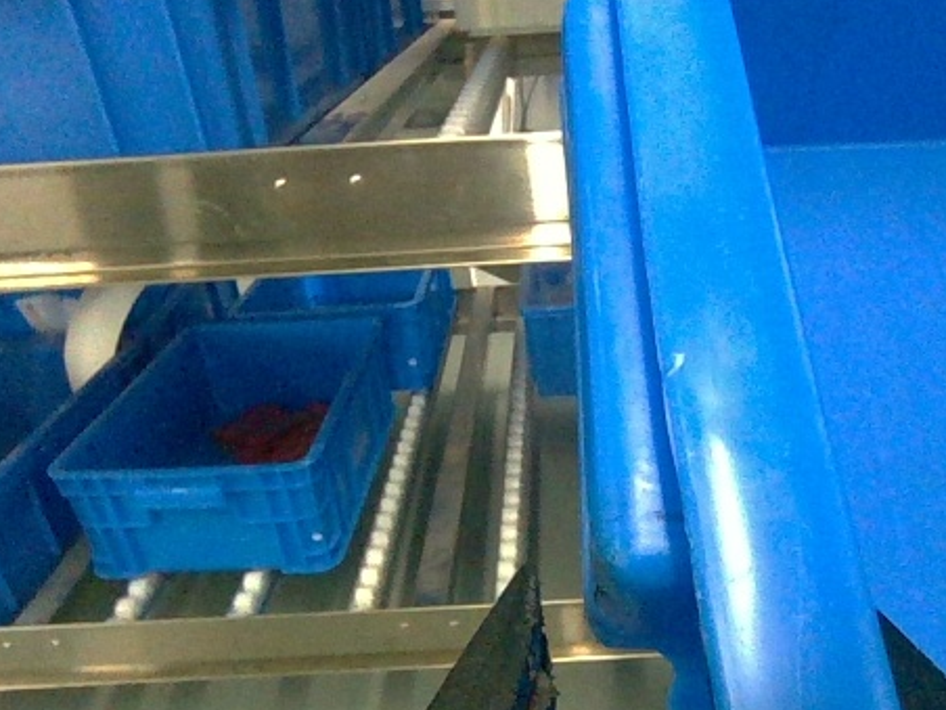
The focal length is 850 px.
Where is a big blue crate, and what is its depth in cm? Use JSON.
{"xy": [164, 503], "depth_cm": 98.9}
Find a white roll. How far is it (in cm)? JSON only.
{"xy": [103, 308], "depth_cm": 125.3}
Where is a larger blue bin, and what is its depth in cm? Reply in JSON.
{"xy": [93, 40], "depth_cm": 60.0}
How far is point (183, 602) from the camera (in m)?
1.07
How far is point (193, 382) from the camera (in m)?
1.30
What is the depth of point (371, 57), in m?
1.05
